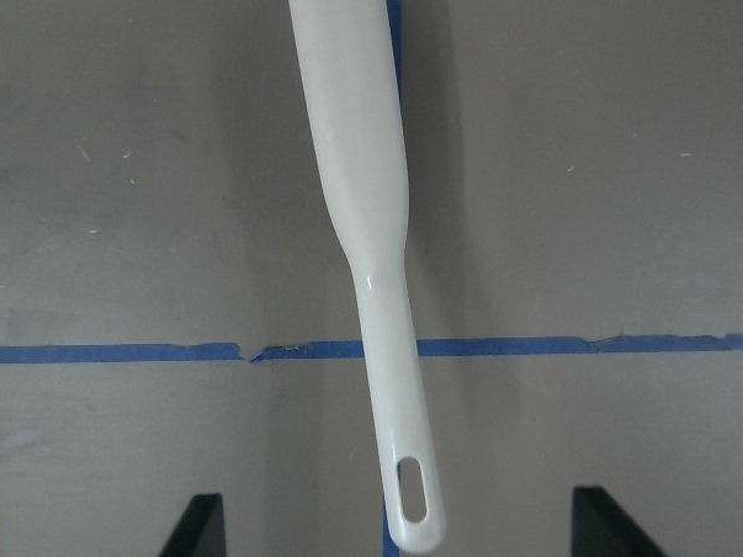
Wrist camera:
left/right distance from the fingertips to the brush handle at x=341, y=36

Close to 18 millimetres to the left.

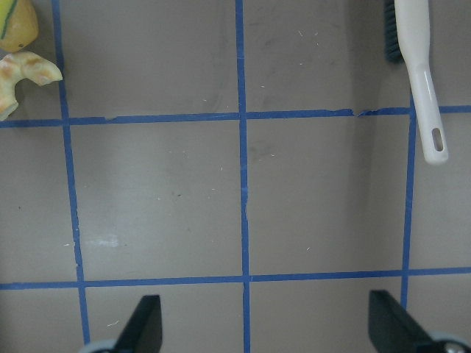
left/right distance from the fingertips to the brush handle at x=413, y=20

Close to 196 millimetres to the right.

